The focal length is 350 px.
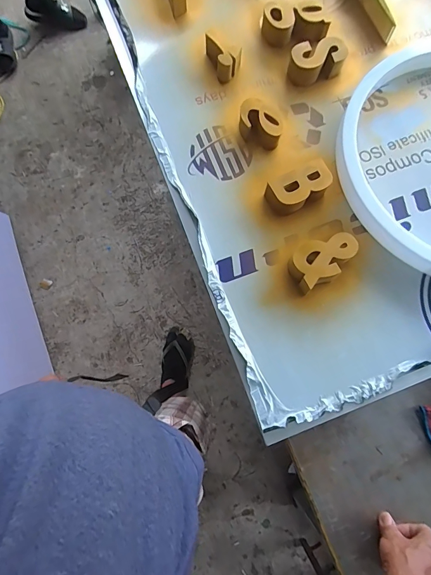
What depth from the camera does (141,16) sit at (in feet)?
2.54

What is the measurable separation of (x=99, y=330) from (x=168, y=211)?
0.56m

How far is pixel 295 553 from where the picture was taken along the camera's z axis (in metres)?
1.19

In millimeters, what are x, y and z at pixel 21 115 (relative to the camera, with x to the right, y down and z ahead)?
(-897, -798, 1640)

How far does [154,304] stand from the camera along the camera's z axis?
1405mm

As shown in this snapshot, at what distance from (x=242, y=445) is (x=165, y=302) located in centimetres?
60.5

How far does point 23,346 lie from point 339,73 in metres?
1.41

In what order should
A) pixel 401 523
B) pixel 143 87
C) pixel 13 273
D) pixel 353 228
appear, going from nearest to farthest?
pixel 401 523
pixel 353 228
pixel 143 87
pixel 13 273

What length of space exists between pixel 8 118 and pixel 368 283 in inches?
69.26

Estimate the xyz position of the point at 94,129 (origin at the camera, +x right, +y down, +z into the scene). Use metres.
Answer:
(-0.561, -0.731, 1.636)

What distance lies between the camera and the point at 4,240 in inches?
53.79

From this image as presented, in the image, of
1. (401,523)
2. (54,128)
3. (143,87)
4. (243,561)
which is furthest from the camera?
(54,128)

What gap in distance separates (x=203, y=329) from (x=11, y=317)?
77.2 centimetres

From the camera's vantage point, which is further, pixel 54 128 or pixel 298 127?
pixel 54 128

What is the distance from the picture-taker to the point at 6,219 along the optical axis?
1355 mm

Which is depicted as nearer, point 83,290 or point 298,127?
point 298,127

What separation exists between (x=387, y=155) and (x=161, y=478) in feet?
2.23

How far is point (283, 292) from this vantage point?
0.61 m

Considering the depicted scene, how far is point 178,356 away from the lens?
4.318 feet

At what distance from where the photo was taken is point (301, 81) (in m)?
0.73

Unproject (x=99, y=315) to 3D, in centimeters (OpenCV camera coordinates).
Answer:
(-45.4, 11.1, 138.9)

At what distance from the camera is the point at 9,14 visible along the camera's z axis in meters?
1.73

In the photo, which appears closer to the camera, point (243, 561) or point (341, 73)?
point (341, 73)
